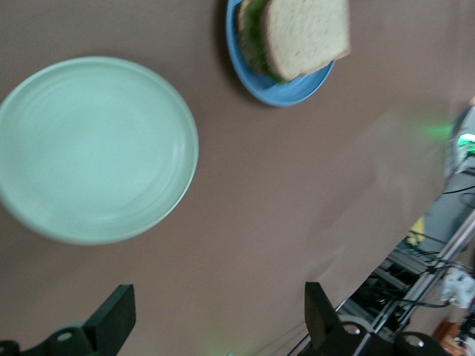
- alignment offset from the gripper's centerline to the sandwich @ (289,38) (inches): 2.7 to the right and 8.3 up
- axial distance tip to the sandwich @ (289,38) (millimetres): 187
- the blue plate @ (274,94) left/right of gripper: right
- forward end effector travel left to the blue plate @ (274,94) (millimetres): 264
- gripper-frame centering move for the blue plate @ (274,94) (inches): 2.4 to the right and 6.5 up
